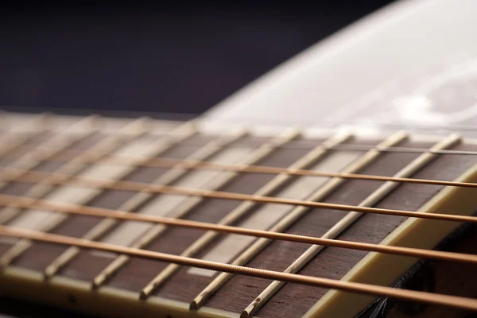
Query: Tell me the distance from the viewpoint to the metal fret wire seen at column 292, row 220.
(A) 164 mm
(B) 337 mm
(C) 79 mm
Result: (A)
